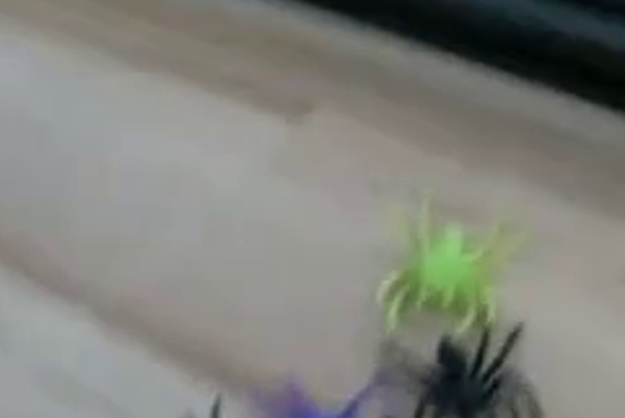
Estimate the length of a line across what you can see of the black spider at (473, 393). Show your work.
True size ≈ 2.3 cm
Endpoints: (416, 406), (528, 382)
Size in the image = √((528 − 416)² + (406 − 382)²) = 115 px
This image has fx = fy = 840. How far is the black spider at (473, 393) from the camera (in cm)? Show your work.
Depth = focal length × true size / size in the image = 840 × 2.3 / 115 = 16.8 cm
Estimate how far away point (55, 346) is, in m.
0.19
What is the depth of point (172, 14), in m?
0.22
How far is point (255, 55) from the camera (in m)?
0.21
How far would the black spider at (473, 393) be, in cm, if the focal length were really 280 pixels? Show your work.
Depth = focal length × true size / size in the image = 280 × 2.3 / 115 = 5.6 cm
